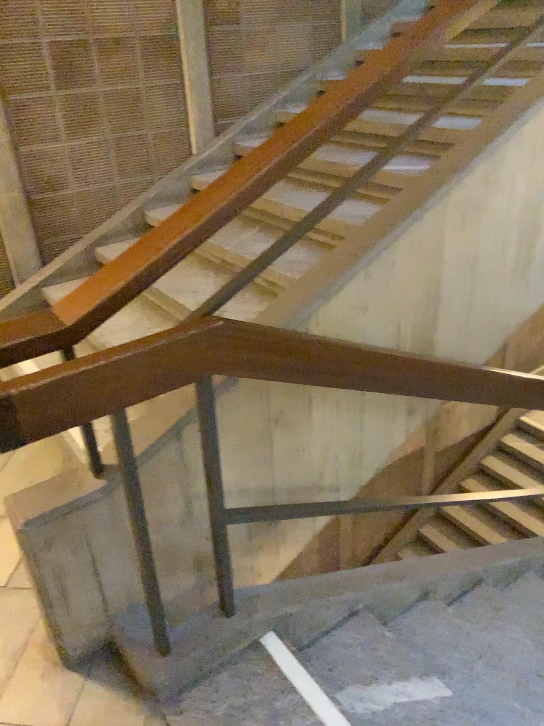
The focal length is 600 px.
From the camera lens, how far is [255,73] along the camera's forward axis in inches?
149

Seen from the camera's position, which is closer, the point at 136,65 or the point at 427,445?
the point at 427,445

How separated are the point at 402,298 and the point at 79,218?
2.30m

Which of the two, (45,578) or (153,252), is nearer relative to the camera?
(153,252)

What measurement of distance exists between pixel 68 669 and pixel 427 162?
2322 millimetres

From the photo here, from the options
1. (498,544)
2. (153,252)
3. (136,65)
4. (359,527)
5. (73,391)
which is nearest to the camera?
(73,391)

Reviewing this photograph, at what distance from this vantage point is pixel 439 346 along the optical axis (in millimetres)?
2012

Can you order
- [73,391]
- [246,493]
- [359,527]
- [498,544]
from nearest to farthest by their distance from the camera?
[73,391], [246,493], [359,527], [498,544]

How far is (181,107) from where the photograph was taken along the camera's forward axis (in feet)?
11.7

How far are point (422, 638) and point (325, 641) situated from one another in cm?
35

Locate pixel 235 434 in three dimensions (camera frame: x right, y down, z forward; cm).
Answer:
(-10, 21, 163)

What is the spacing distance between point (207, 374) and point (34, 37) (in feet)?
8.61

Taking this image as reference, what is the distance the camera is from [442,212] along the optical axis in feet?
5.91

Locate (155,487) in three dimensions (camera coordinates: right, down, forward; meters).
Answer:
(-0.29, 0.34, 1.53)

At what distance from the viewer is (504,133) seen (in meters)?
1.87

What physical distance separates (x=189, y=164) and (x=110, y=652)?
265 cm

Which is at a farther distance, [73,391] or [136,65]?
[136,65]

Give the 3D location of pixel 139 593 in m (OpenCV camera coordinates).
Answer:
(-0.35, 0.63, 1.60)

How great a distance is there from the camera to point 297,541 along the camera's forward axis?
1.98 meters

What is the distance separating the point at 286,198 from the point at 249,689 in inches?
84.1

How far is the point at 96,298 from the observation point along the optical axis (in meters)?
1.29

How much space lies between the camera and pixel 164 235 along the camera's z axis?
4.41 ft

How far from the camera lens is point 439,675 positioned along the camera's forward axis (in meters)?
1.78
